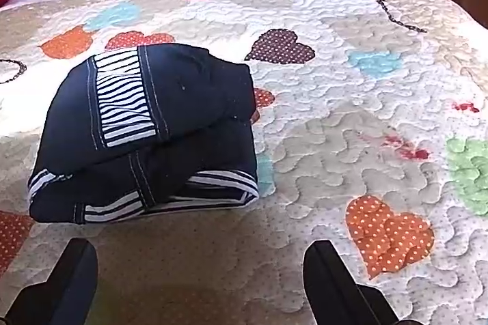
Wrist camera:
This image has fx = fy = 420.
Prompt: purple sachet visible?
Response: no

Prompt: At which pixel can you see the pants, and how far away, in millimetres? If it isn't there, say absent.
Response: (x=146, y=130), 273 mm

Prompt: At which pixel can you see a quilt, and how far away, in millimetres? If it isn't there, say absent.
Response: (x=447, y=281), 199 mm

